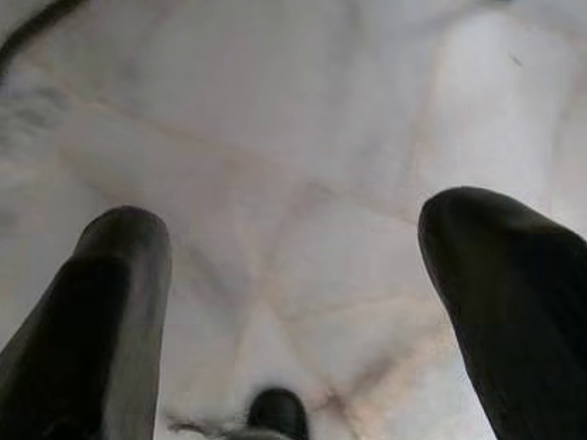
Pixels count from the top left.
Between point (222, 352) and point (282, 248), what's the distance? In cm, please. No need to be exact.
13 cm.
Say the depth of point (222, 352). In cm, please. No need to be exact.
63 cm.
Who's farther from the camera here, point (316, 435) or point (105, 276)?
Point (316, 435).
